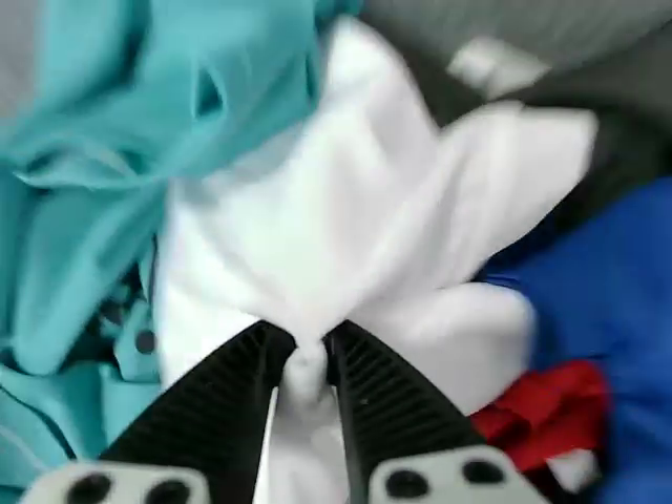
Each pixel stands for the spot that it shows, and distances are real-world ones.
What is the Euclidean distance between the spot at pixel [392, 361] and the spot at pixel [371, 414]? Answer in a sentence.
In the real scene, the spot at pixel [392, 361] and the spot at pixel [371, 414] are separated by 1.7 centimeters, point to point.
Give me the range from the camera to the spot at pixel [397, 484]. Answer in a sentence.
Looking through the camera, the spot at pixel [397, 484] is about 7.4 centimeters away.
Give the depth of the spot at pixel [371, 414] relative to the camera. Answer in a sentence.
Judging by eye, the spot at pixel [371, 414] is 9.2 centimeters from the camera.
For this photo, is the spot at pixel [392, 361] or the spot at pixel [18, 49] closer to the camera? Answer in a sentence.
Between the spot at pixel [392, 361] and the spot at pixel [18, 49], the one that comes first in depth is the spot at pixel [392, 361].
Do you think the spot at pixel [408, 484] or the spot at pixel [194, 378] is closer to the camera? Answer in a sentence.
Depth-wise, of the spot at pixel [408, 484] and the spot at pixel [194, 378], the nearer is the spot at pixel [408, 484].
